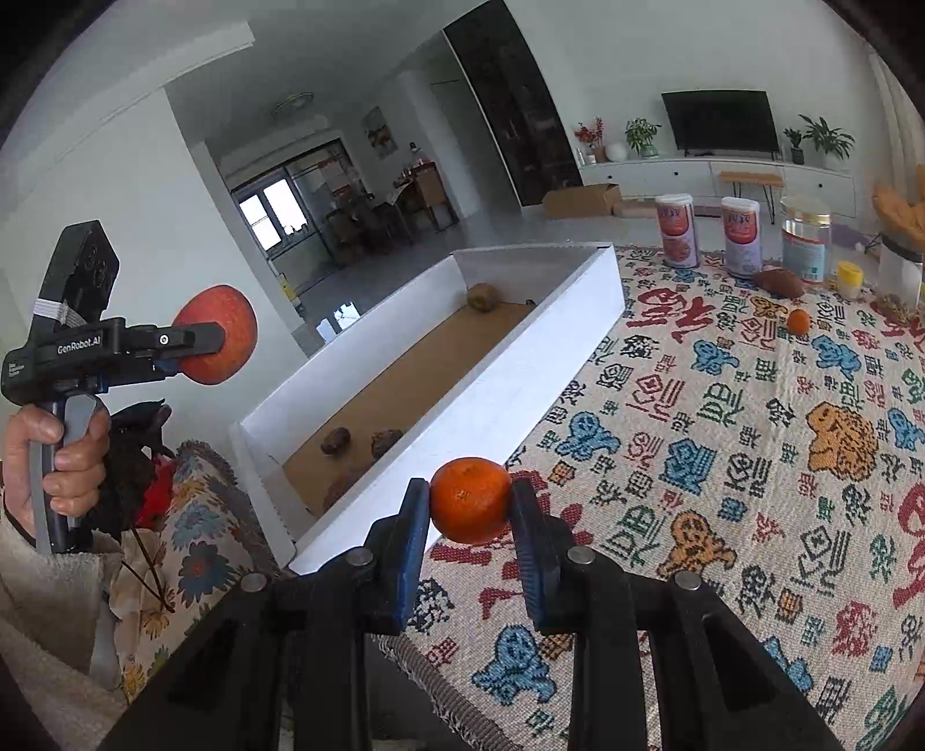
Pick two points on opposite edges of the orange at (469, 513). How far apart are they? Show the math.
Actual span ≈ 3.2 cm
Endpoints: (468, 544), (472, 457)
Span in the image = √((472 - 468)² + (544 - 457)²) = 87 px
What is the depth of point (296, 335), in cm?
303.0
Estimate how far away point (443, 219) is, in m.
4.146
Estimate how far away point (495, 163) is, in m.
3.661
